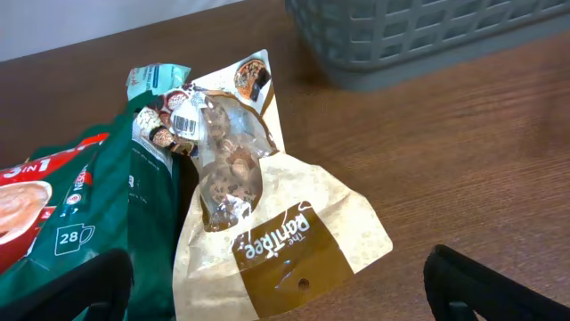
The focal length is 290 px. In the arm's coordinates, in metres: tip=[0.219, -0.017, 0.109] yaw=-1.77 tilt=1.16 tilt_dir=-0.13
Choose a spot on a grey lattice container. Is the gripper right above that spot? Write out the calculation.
Grey lattice container: at (380, 41)
Going straight down, the gripper lands: below the picture
Offset right in the picture ~ 0.080 m
Offset up in the picture ~ 0.222 m
Picture right, in the arm's axes = (cos(yaw), sin(yaw)) = (cos(-1.77), sin(-1.77)) = (-0.198, -0.980)
Picture up, in the arm's axes = (-sin(yaw), cos(yaw)) = (0.980, -0.198)
Move = offset right * picture right + offset up * picture up = 0.080 * (-0.198, -0.980) + 0.222 * (0.980, -0.198) = (0.202, -0.122) m
New position = tip + move = (0.219, -0.017) + (0.202, -0.122) = (0.421, -0.139) m
Distance to move = sqrt(0.202**2 + (-0.122)**2) = 0.236 m
Lined up (within 0.02 m)? 0.236 >= 0.02, so no
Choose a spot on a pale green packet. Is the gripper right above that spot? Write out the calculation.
Pale green packet: at (158, 77)
Going straight down, the gripper lands: below the picture
Offset right in the picture ~ -0.162 m
Offset up in the picture ~ 0.250 m
Picture right, in the arm's axes = (cos(yaw), sin(yaw)) = (cos(-1.77), sin(-1.77)) = (-0.198, -0.980)
Picture up, in the arm's axes = (-sin(yaw), cos(yaw)) = (0.980, -0.198)
Move = offset right * picture right + offset up * picture up = -0.162 * (-0.198, -0.980) + 0.250 * (0.980, -0.198) = (0.277, 0.109) m
New position = tip + move = (0.219, -0.017) + (0.277, 0.109) = (0.496, 0.092) m
Distance to move = sqrt(0.277**2 + 0.109**2) = 0.298 m
Lined up (within 0.02 m)? 0.298 >= 0.02, so no
